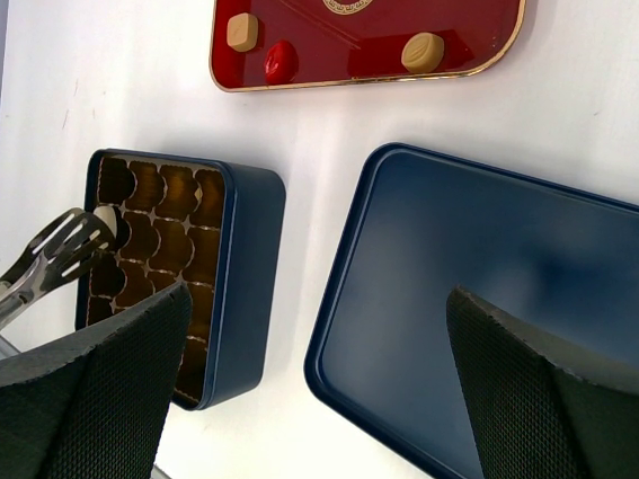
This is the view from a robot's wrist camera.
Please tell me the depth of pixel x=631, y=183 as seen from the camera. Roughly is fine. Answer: About 216 millimeters.
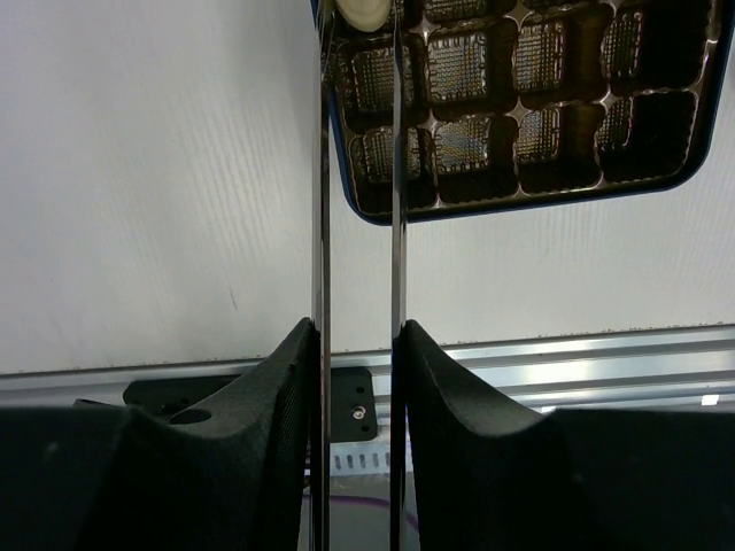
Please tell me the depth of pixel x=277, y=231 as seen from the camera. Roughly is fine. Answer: About 302 millimeters.
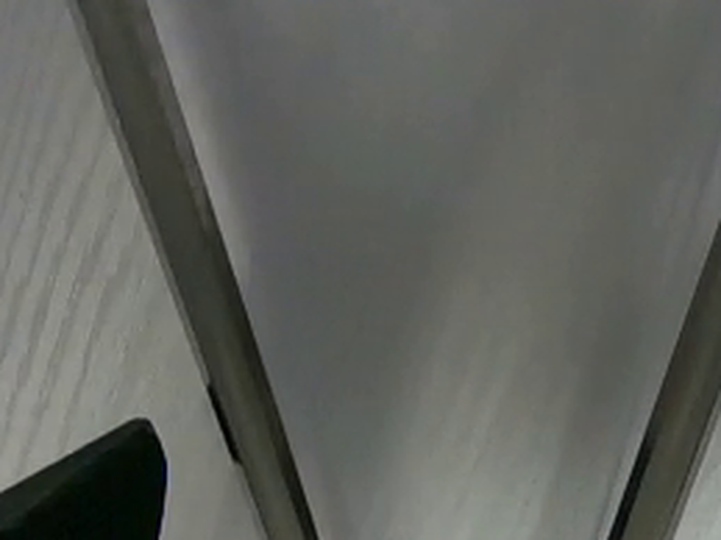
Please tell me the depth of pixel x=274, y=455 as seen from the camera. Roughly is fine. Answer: About 169 millimeters.
